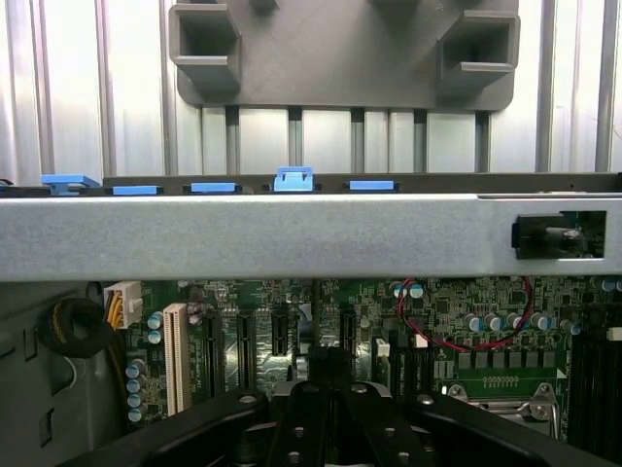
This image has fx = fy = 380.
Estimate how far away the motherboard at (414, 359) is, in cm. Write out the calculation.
Actual span ~ 27.3 cm
Endpoints: (127, 359), (570, 359)
Span in pixels = 570 - 127 = 443 px
Distance = focal length * actual span / span in pixels = 380 * 27.3 / 443 = 23.4 cm
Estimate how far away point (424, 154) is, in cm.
24.6
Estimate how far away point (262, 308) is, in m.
0.231
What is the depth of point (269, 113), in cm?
24.2
